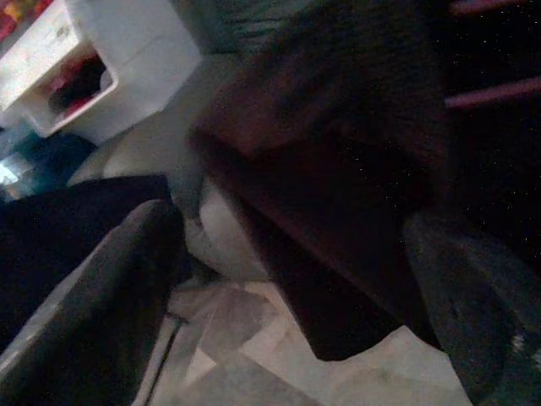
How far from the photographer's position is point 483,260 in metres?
0.066

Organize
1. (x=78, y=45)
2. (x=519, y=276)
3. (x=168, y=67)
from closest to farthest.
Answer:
(x=519, y=276) < (x=78, y=45) < (x=168, y=67)

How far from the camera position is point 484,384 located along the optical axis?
2.61 inches

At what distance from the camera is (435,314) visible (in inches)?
3.27

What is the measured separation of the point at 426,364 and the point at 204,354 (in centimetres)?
58.9

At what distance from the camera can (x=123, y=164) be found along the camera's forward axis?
0.778 metres

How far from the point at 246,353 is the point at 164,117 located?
661 mm

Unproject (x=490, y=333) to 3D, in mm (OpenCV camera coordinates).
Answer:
(41, 24, 64)

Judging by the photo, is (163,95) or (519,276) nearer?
(519,276)

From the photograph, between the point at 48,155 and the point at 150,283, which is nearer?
the point at 150,283

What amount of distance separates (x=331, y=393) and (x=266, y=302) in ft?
1.025

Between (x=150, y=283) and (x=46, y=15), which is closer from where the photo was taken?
(x=150, y=283)

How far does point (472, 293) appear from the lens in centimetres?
6.8

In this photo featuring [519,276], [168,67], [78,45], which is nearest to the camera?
[519,276]

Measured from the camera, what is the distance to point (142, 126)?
0.849 meters

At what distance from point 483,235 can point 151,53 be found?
3.127 feet

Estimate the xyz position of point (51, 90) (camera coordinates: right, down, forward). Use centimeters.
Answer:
(-59.1, -30.2, 89.6)

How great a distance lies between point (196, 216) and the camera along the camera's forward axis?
782 mm

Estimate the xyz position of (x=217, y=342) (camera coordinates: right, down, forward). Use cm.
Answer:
(-16.6, 40.1, 99.3)

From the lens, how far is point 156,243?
76 mm

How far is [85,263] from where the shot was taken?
0.067 meters

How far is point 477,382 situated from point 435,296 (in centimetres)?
1.9
